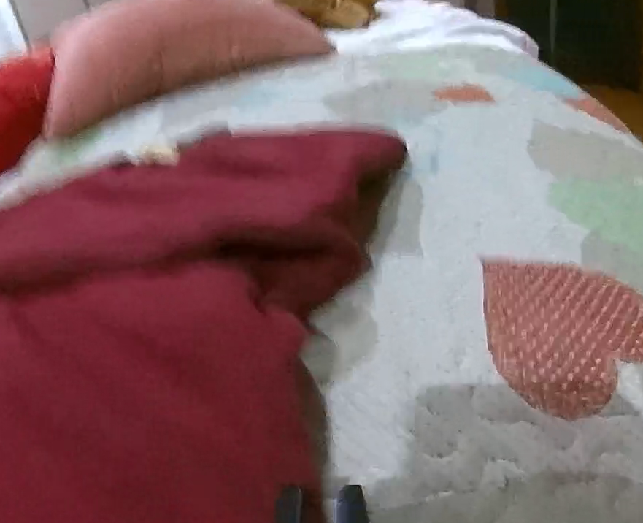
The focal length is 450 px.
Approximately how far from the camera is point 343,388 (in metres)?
0.17

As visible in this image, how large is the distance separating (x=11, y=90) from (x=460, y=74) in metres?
0.69

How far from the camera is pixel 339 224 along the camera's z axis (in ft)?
0.71

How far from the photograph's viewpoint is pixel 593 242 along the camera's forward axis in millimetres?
212

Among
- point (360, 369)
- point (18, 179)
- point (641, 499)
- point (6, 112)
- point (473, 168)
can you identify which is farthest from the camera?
point (6, 112)

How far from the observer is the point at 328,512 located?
0.13m

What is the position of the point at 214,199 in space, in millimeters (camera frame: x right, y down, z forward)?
(-62, -38, 260)

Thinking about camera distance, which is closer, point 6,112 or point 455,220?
point 455,220

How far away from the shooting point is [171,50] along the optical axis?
0.54 m

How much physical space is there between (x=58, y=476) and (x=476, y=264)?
0.21m

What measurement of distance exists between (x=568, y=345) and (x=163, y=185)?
25.8 centimetres

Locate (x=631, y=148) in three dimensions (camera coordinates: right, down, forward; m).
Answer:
(0.252, -0.113, 0.304)

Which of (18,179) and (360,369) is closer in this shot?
(360,369)

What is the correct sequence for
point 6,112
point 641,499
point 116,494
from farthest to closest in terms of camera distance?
point 6,112
point 116,494
point 641,499

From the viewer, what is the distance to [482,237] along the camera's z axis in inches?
8.87

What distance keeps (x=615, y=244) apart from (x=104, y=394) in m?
0.26

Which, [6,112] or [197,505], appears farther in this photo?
[6,112]

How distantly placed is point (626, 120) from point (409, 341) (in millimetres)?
2157

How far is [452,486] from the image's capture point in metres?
0.13

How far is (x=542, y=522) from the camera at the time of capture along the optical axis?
11.2 cm

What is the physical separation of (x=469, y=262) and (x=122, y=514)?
18.6cm

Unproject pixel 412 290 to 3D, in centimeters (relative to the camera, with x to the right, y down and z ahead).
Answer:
(4.1, 1.2, 20.2)

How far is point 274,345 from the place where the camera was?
17.2 centimetres
